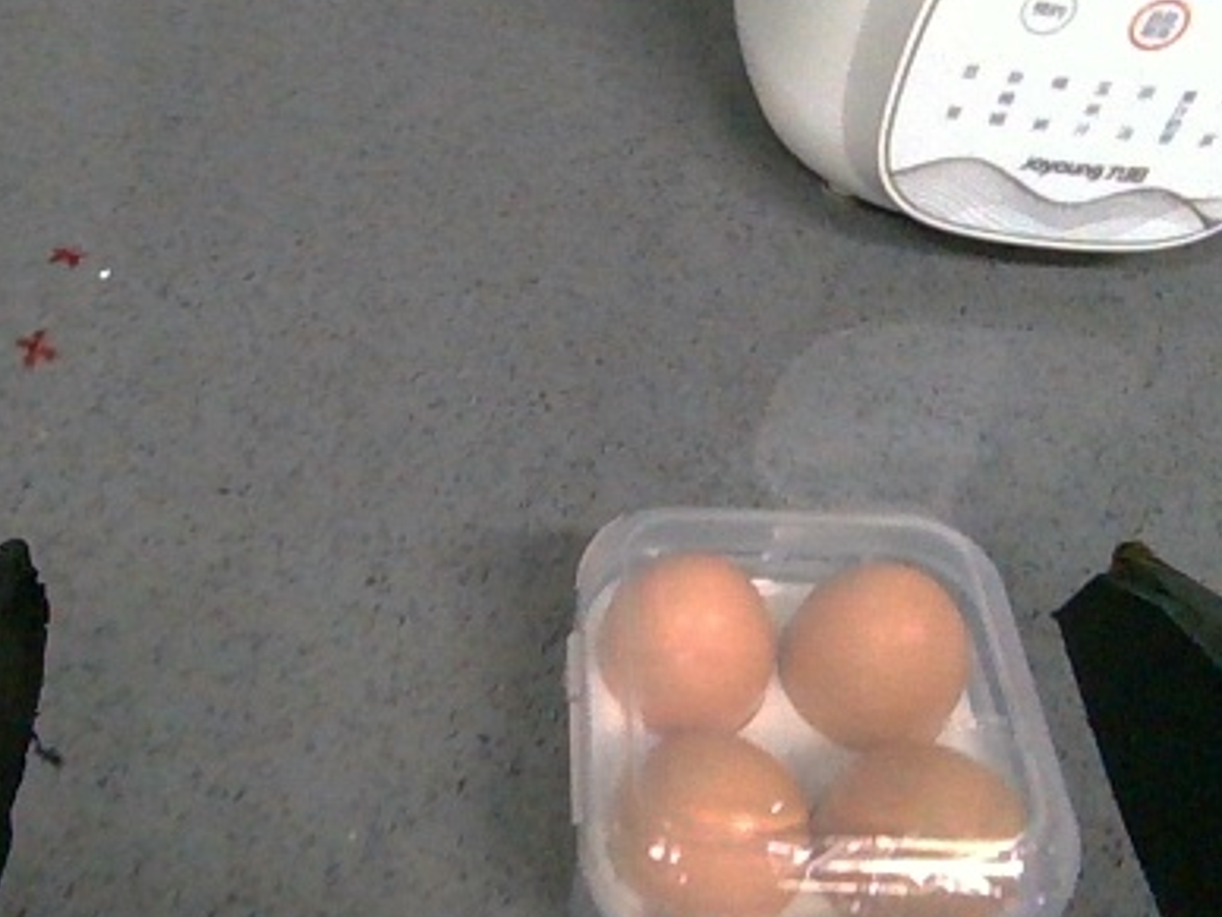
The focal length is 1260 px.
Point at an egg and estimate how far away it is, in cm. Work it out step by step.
Location: (873, 650)
Opposite edges: (779, 655), (968, 655)
Size in pixels = 968 - 779 = 189 px
Real size: about 4.2 cm
Depth = focal length * real size / size in pixels = 1260 * 4.2 / 189 = 28.0 cm
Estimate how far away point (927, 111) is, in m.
0.436
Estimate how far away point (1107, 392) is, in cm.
44.4
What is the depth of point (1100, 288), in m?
0.488
